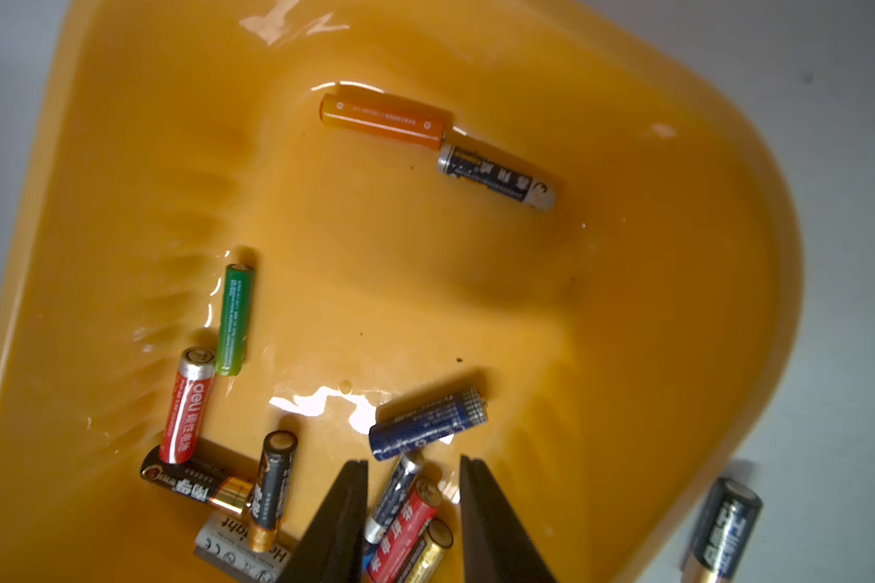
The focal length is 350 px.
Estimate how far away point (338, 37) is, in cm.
10.6
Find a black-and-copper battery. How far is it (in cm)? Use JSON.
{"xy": [733, 505], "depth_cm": 13.5}
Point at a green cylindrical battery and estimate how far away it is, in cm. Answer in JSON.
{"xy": [237, 299], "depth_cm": 13.6}
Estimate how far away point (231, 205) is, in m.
0.136
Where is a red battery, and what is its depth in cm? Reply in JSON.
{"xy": [195, 375], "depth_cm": 14.1}
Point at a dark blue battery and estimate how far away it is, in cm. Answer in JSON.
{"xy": [452, 414], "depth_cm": 13.4}
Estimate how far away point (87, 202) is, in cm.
8.7
